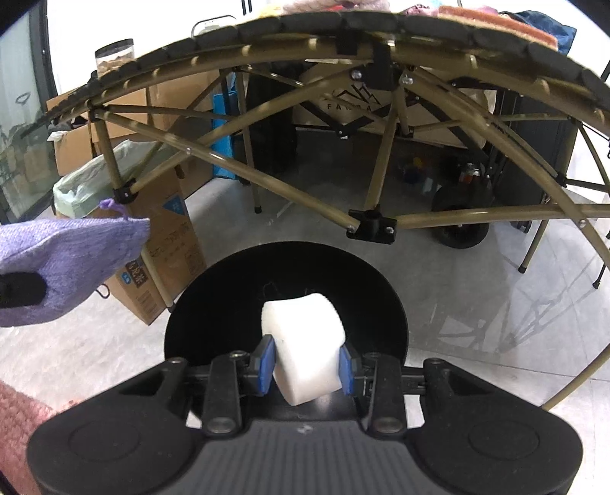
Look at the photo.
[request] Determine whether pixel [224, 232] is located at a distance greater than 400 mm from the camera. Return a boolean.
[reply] True
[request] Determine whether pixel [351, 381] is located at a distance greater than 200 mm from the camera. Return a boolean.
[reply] False
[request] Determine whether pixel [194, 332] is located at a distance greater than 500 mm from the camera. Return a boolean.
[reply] False
